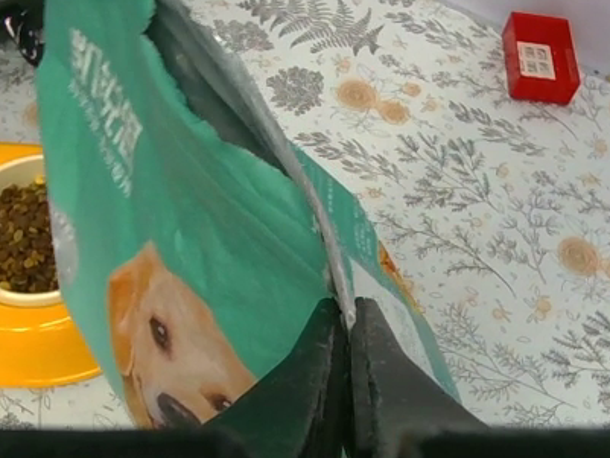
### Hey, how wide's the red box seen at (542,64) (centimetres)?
My estimate is 7 centimetres.

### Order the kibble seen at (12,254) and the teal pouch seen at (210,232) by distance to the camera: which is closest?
The closer one is the teal pouch.

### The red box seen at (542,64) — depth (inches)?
That's 27 inches.

